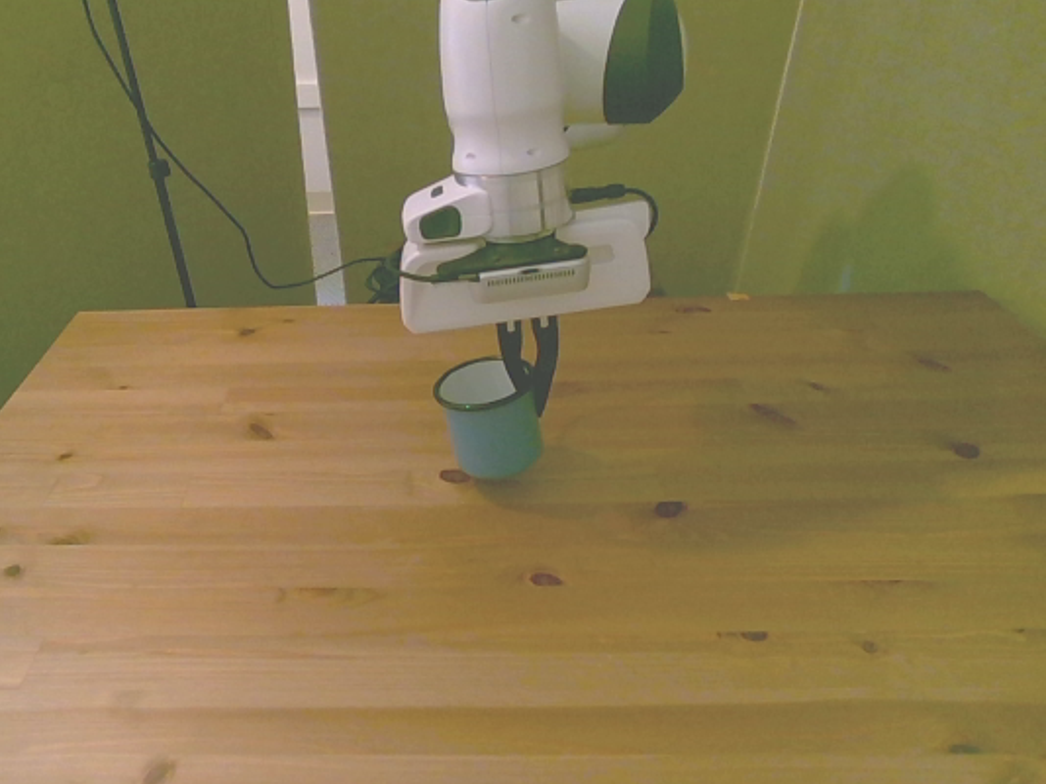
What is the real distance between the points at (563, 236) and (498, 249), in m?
0.05
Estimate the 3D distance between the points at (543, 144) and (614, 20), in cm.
11.2
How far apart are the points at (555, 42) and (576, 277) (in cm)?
17.3
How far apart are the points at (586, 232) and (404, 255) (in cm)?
13.9
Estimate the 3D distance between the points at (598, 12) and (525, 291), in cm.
21.0
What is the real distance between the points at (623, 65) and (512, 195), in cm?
12.9
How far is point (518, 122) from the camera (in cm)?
52.2
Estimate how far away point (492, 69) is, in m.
0.51
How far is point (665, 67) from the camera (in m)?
0.56
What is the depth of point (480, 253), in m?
0.59
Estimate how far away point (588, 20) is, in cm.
56.4
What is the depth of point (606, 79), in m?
0.57
